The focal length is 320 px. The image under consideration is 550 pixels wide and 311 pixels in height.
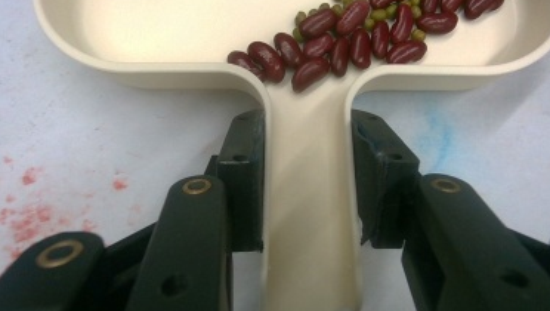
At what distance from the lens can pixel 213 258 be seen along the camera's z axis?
5.2cm

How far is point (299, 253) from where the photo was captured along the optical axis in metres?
0.096

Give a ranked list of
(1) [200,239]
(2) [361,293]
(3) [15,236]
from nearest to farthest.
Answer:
(1) [200,239] → (2) [361,293] → (3) [15,236]

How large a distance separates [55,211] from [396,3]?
0.140 m

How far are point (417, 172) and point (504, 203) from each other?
0.062 metres

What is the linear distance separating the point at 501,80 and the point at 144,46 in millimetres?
132

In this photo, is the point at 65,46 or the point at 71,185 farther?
the point at 71,185

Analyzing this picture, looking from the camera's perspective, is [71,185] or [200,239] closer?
[200,239]

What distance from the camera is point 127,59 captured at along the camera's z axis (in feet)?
0.373

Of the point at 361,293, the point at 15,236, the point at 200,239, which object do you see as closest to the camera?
the point at 200,239

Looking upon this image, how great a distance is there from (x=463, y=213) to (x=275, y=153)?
5.8cm

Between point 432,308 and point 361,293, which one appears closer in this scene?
point 432,308

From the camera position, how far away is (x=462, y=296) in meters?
0.050

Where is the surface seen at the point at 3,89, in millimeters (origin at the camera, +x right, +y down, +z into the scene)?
(-102, -25, 125)

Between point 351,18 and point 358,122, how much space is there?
1.52 inches

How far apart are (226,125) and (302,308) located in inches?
2.61

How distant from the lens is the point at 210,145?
0.384 ft

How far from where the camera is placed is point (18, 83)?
125 mm

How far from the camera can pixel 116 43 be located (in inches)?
4.53

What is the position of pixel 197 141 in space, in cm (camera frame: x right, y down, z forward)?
(-2.8, -0.5, 11.8)

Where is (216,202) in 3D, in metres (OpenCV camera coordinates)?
(-0.012, 0.010, 0.066)

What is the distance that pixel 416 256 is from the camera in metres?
0.071

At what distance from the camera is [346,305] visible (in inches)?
3.64
